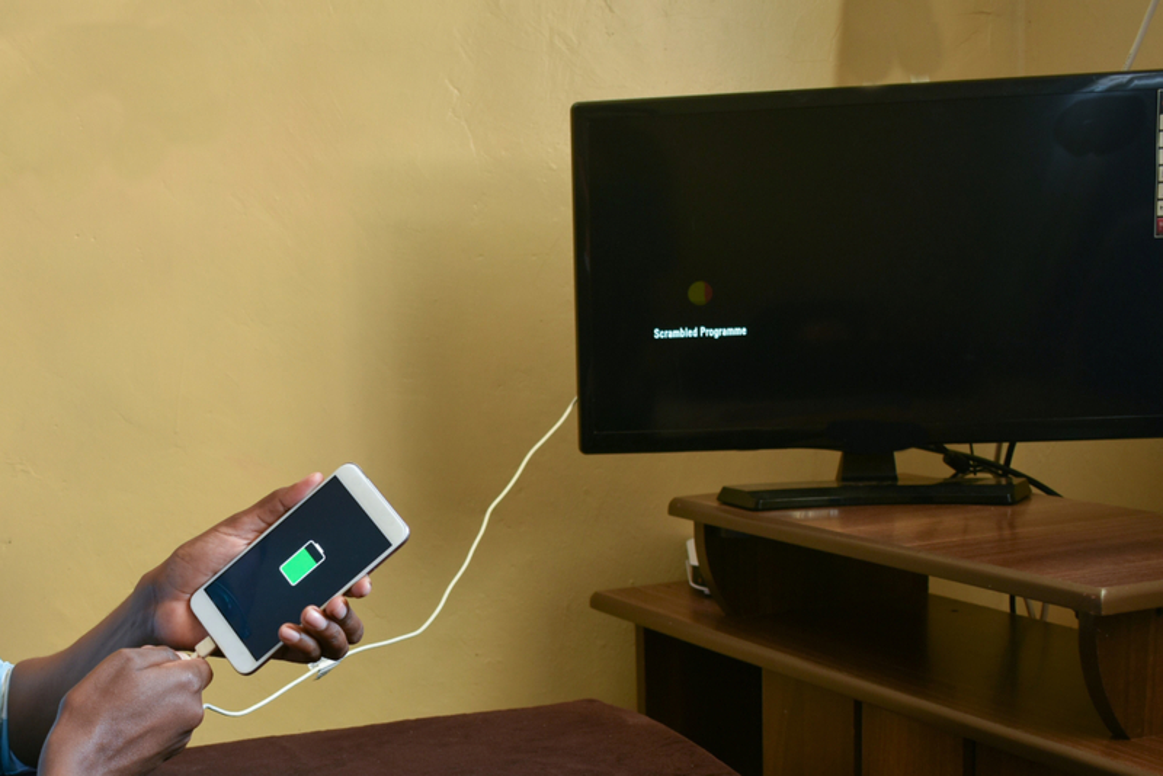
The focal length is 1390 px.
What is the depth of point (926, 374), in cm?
110.9
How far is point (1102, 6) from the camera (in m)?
1.346
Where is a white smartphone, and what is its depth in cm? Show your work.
Pixel: (298, 566)
Opposite edges: (214, 638), (380, 496)
Size in pixels = sqrt((380 - 214)^2 + (638 - 496)^2) = 218 px
Real size: about 14.3 cm
Distance = focal length * real size / size in pixels = 1390 * 14.3 / 218 = 91.2 cm
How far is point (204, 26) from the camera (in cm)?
117.6
